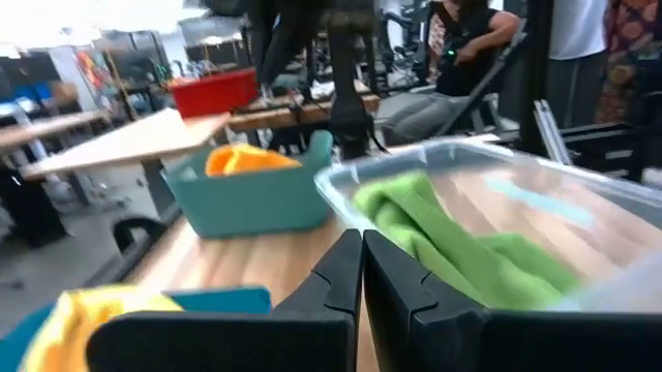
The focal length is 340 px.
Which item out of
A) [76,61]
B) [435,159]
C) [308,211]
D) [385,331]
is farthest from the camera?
[76,61]

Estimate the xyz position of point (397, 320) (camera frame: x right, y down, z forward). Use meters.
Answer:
(0.013, 0.027, 0.069)

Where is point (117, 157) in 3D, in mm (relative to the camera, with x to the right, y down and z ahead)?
(-912, -133, 1406)

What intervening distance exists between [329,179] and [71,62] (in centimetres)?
574.1

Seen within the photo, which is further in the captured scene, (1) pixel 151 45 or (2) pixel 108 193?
(1) pixel 151 45

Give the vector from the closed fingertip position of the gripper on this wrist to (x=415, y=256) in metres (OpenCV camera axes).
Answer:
(0.044, 0.026, 0.111)

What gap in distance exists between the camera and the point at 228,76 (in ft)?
6.54

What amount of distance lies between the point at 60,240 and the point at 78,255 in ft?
1.67

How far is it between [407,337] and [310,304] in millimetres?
20

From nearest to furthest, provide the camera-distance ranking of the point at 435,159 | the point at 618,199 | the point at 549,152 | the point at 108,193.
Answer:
the point at 618,199
the point at 435,159
the point at 549,152
the point at 108,193

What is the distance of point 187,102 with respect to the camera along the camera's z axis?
203.4 cm

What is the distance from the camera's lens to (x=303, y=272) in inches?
17.78

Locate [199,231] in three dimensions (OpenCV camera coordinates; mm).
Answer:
(-227, 73, 568)

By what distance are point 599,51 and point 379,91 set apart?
92.61 inches

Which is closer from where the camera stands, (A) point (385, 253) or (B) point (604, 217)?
(A) point (385, 253)

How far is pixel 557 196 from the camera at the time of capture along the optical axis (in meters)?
0.28

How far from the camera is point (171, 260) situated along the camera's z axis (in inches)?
20.71

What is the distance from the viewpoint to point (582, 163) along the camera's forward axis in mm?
708

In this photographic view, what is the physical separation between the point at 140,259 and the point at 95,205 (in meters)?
3.83

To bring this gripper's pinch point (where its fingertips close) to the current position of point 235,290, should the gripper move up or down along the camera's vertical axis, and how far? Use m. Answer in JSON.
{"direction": "down", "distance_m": 0.082}

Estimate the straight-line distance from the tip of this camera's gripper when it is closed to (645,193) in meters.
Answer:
0.23

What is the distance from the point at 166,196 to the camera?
70.27 inches

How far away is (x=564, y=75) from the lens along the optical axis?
324.6 cm

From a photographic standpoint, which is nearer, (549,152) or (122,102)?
(549,152)

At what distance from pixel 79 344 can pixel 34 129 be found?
11.677 feet

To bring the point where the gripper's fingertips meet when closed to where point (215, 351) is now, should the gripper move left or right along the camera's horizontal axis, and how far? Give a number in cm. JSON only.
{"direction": "left", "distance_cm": 2.2}

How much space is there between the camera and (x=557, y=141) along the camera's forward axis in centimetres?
62.6
